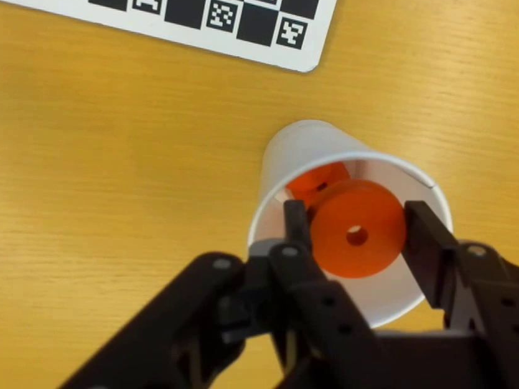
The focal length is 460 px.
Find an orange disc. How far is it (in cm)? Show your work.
Position in the image: (359, 261)
Opposite edges: (353, 179), (362, 277)
Apparent size = sqrt((362 - 353)^2 + (277 - 179)^2) = 98 px
True size: about 3.7 cm
Distance = focal length * true size / apparent size = 460 * 3.7 / 98 = 17.4 cm
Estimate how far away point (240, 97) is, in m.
0.28
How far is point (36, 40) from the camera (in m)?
0.25
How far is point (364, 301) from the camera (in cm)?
22.3
